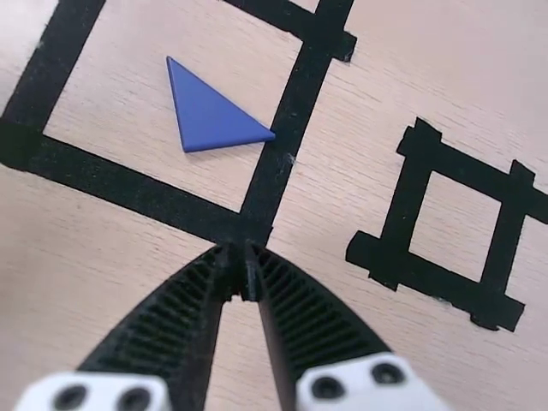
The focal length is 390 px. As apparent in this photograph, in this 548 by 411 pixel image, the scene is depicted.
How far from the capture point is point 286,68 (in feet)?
0.701

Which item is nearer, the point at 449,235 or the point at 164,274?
the point at 164,274

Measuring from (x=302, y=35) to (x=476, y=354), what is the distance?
0.671 ft

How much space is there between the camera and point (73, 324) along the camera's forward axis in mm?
177

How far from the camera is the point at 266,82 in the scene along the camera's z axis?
210 millimetres

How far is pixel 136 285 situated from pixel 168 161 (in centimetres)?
6.2

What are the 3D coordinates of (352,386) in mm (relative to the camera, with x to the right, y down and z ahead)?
(16, 36, 75)

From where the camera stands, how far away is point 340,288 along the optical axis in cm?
20.7

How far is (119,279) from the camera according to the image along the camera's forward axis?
0.602 ft

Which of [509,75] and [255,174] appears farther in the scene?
[509,75]

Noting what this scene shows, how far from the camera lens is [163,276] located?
188 mm

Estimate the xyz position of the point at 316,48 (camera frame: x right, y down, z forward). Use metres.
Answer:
(0.027, -0.085, 0.219)

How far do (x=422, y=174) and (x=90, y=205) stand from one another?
0.179 m

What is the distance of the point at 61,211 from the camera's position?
18.1 centimetres

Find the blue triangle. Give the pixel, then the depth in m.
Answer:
(210,112), 0.193 m

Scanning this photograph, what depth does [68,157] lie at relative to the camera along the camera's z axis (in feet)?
0.603

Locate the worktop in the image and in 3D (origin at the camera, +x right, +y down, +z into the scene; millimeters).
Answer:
(86, 248), at (-85, 22, 182)

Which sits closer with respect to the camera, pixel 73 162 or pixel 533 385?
pixel 73 162

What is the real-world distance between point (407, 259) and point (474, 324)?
5.5cm
